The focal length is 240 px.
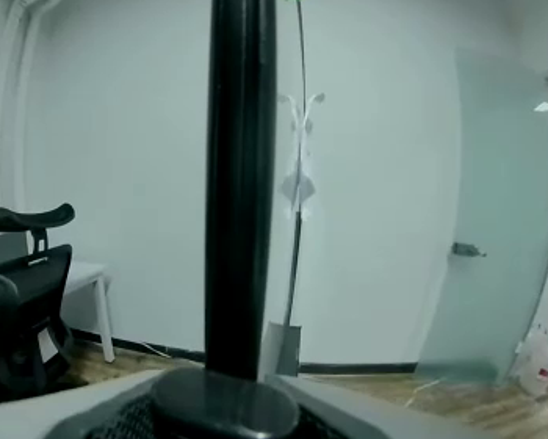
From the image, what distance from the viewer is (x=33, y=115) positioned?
2.964 ft

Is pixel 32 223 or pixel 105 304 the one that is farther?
pixel 105 304

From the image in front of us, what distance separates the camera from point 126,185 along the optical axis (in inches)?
40.20

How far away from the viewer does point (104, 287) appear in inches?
40.79

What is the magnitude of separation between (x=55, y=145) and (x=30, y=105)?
0.356m

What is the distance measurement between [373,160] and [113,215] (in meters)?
1.285

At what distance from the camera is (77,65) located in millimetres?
932

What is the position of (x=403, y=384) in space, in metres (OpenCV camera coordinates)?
(0.769, 0.877, 1.090)

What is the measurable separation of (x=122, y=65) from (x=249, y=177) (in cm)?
140.9

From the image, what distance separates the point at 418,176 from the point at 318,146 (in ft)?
1.686

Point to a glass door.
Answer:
(495, 250)

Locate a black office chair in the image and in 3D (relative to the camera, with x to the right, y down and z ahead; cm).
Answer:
(25, 279), at (-74.4, 16.0, 45.5)

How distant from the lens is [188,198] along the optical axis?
105.3cm

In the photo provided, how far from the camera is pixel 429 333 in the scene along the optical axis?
118.5 cm

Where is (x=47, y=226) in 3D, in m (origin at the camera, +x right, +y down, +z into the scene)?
(-0.693, -0.003, 0.528)

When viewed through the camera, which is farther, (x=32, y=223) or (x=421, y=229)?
(x=421, y=229)

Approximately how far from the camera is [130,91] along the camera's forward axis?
0.988 metres

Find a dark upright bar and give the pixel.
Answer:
(235,93)

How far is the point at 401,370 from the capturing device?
3.864 feet
